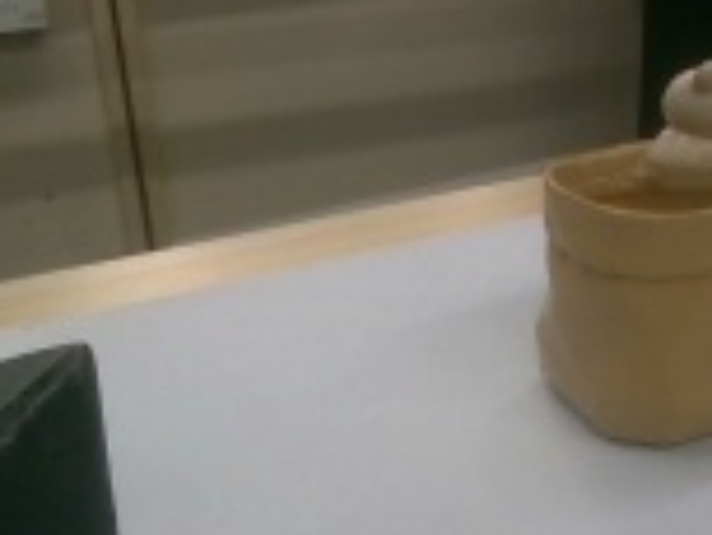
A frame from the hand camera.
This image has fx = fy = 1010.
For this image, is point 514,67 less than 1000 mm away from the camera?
No
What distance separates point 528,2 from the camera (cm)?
169.9 cm, roughly.
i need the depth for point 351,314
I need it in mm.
Somewhere near 394 mm.
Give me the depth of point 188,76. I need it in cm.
I'd say 151.3 cm.
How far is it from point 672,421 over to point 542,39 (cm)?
Around 153.4 cm.
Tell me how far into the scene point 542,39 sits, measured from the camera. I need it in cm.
I'd estimate 173.9 cm.
